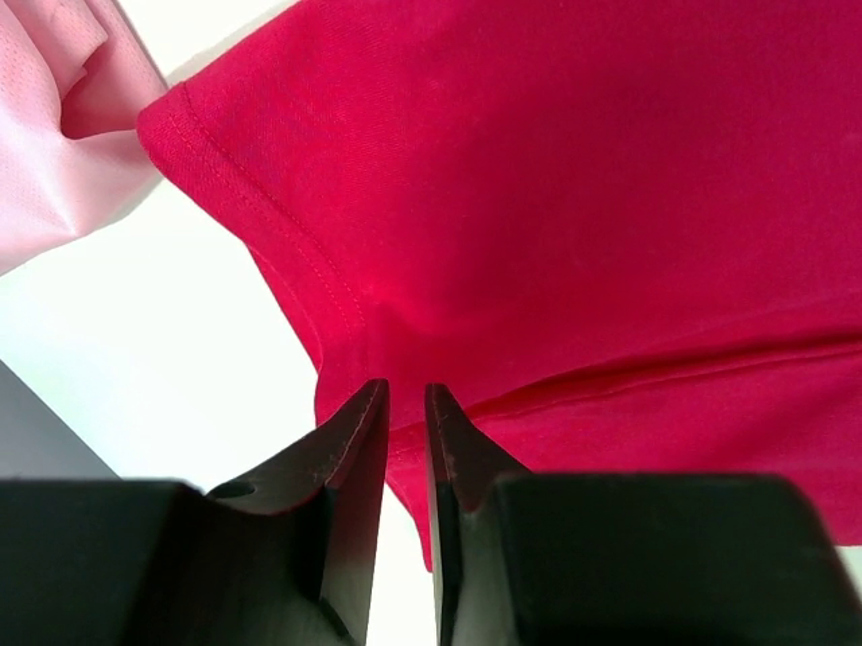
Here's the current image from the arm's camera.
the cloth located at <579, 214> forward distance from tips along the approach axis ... 1.4 in
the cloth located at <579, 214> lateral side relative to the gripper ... right
